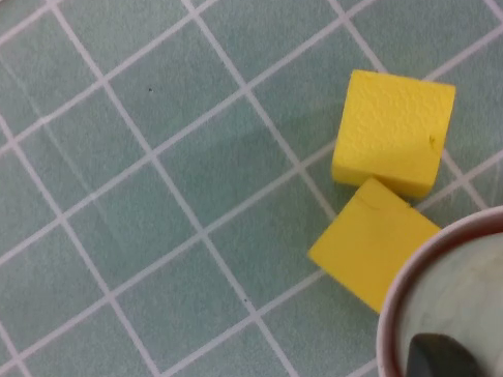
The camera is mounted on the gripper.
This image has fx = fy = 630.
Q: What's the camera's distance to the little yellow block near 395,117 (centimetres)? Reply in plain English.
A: The depth of the little yellow block near 395,117 is 23.1 centimetres.
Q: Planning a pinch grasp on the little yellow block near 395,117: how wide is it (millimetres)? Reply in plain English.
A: To grasp the little yellow block near 395,117, the gripper must open about 37 millimetres.
